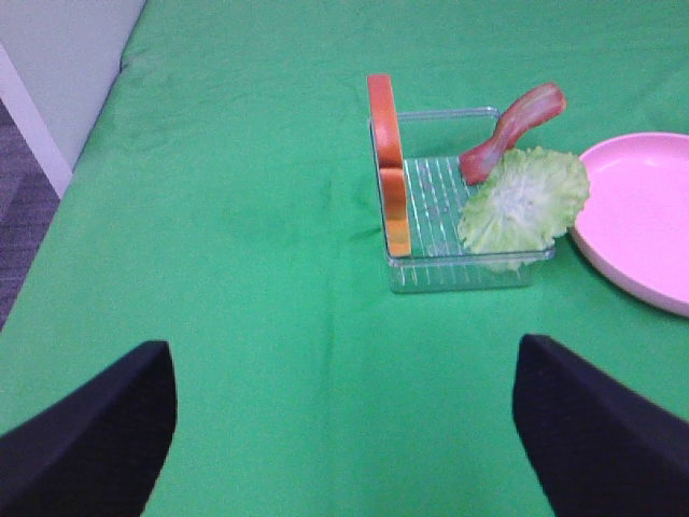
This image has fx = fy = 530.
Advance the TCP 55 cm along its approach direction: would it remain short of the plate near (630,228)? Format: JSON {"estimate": false}
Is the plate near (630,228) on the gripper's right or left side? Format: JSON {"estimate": "right"}
